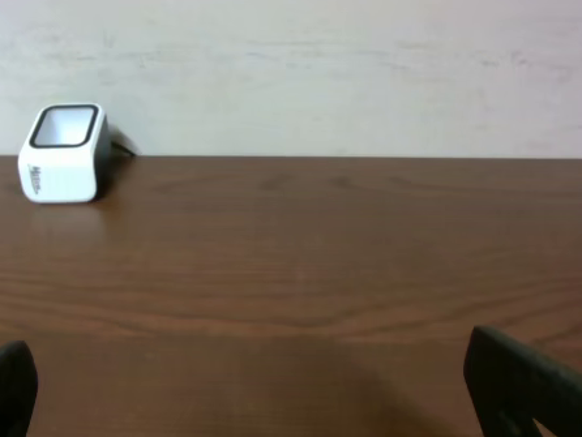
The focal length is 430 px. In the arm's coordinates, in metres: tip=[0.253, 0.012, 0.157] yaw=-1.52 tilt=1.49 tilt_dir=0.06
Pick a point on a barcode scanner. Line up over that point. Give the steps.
Barcode scanner: pixel (64, 151)
Going straight down, the gripper lands: below the image
Error right in the image: about -0.206 m
Error up in the image: about 0.388 m
Image right, in the arm's axes = (cos(yaw), sin(yaw)) = (cos(-1.52), sin(-1.52)) = (0.051, -0.999)
Image up, in the arm's axes = (-sin(yaw), cos(yaw)) = (0.999, 0.051)
Move = error right * image right + error up * image up = -0.206 * (0.051, -0.999) + 0.388 * (0.999, 0.051) = (0.377, 0.226) m
New position = tip + move = (0.253, 0.012) + (0.377, 0.226) = (0.630, 0.238) m
Length of the move = sqrt(0.377^2 + 0.226^2) = 0.440 m
Already lined up (within 0.02 m)? 0.440 >= 0.02, so no
